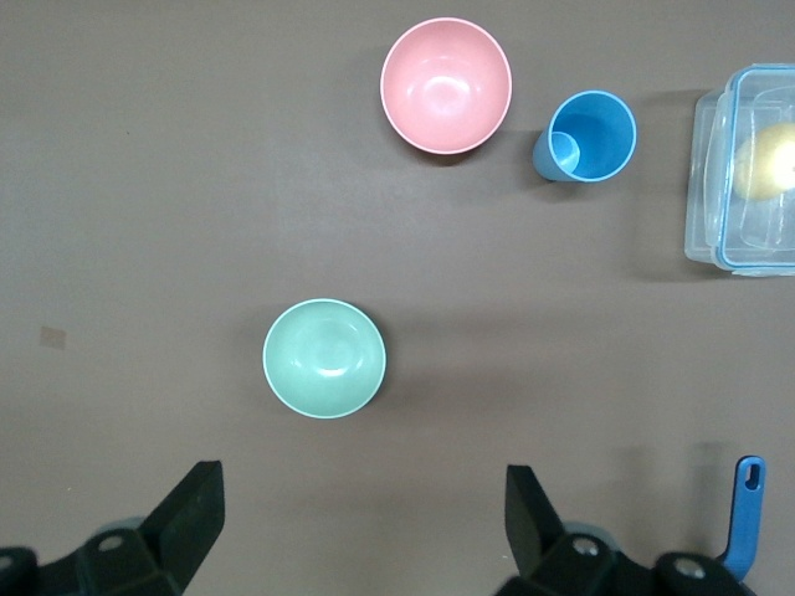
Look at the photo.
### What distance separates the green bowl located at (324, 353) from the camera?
56.8 cm

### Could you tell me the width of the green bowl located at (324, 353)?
13.5 cm

